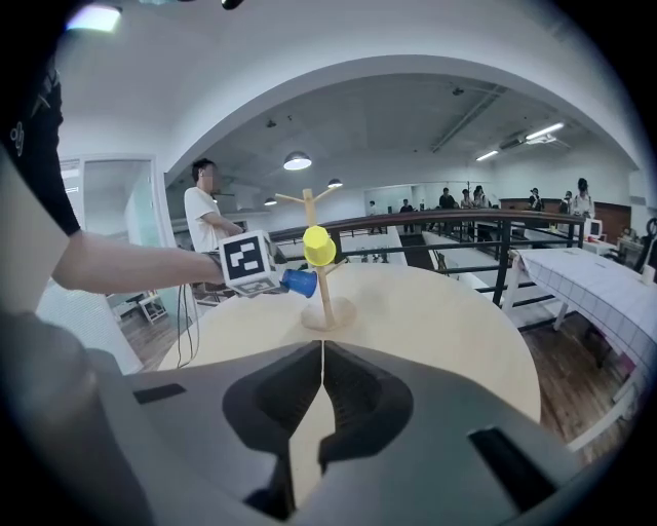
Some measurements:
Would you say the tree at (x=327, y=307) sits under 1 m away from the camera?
Yes
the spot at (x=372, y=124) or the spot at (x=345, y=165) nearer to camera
spot at (x=372, y=124)
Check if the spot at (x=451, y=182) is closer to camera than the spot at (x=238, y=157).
No
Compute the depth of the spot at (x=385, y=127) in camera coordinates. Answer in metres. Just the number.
3.21
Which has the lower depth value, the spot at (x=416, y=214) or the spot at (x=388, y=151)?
spot at (x=416, y=214)
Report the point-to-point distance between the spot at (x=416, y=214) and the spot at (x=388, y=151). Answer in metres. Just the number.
5.08
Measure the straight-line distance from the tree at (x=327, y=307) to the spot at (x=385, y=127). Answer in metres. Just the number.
4.94
